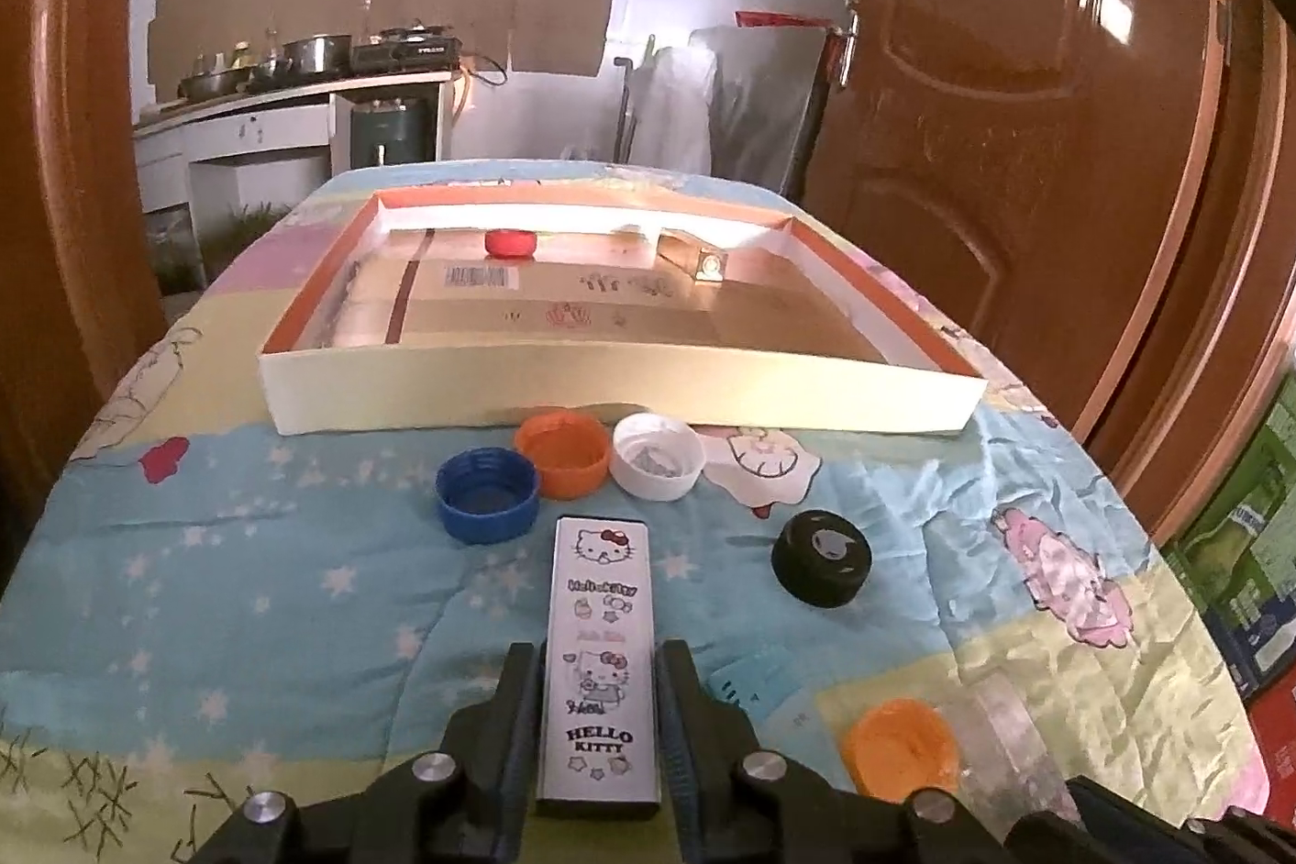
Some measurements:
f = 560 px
Q: Compared with 1 cm, is the blue cap at (487, 491) narrower?
A) No
B) Yes
A: A
Q: in the photo, does the blue cap at (487, 491) have to go down or up to get to the white Hello Kitty box at (599, 739)?
A) up
B) down
A: B
Q: The white Hello Kitty box at (599, 739) is the target. Does the blue cap at (487, 491) need to go farther from the camera or closer to it to reach it? Pick one.
A) closer
B) farther
A: A
